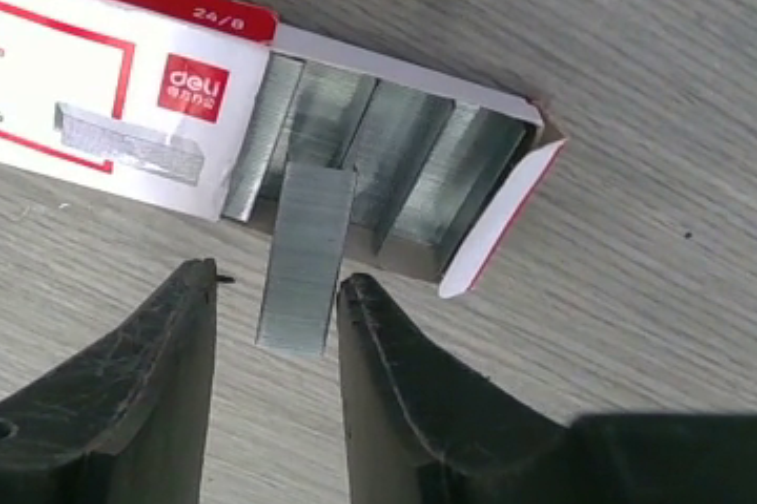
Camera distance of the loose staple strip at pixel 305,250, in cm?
14.3 cm from the camera.
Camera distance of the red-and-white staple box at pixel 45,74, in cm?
13.3 cm from the camera.
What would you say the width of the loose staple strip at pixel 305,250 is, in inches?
I'd say 0.5 in.
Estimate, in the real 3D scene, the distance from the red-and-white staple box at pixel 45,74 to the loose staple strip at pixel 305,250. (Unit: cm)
The distance is about 5.2 cm.
